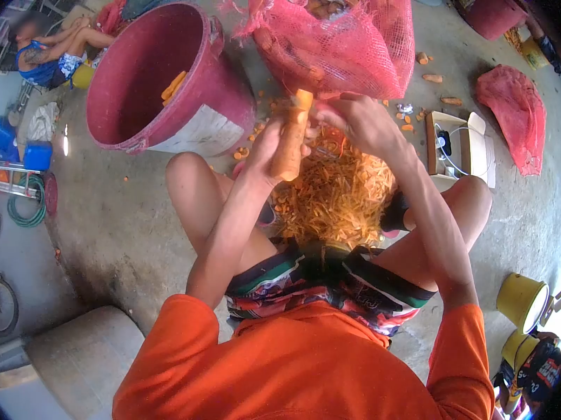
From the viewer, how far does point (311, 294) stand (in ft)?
1.341

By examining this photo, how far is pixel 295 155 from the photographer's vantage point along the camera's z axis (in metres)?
0.302

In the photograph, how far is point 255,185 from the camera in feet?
1.078

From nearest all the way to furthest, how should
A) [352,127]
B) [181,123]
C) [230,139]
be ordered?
[352,127], [181,123], [230,139]

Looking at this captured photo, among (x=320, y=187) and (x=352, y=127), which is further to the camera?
(x=320, y=187)

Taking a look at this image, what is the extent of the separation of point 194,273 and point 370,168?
600mm

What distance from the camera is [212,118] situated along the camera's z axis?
0.522 meters

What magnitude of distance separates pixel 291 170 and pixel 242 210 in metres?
0.098

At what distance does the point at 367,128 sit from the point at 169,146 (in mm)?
488

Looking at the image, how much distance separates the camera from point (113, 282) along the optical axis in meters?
1.060

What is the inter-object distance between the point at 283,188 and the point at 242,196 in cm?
51.6

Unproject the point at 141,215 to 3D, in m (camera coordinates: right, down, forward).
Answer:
(-0.726, 0.027, 0.972)

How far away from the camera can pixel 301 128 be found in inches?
11.71

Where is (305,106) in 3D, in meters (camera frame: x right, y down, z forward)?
(0.038, -0.154, 0.295)

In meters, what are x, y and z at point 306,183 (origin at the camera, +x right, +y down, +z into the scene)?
(0.096, -0.097, 0.794)

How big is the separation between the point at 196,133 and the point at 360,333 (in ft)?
1.994

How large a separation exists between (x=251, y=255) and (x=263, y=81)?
0.880 meters

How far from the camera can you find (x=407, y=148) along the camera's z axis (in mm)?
283

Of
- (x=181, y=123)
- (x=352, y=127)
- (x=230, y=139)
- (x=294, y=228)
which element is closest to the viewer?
(x=352, y=127)

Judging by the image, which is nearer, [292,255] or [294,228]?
[292,255]

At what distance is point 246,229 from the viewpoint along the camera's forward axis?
35.4 cm

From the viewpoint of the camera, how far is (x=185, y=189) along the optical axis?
1.214ft
